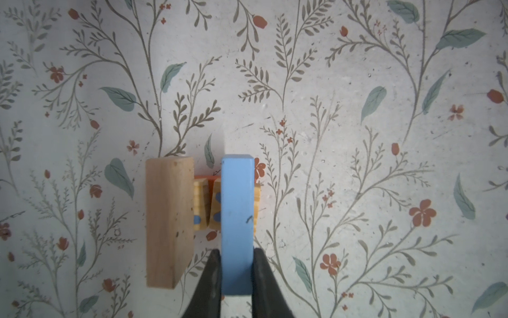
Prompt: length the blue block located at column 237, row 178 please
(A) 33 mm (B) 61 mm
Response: B

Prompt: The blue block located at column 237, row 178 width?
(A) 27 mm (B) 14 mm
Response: B

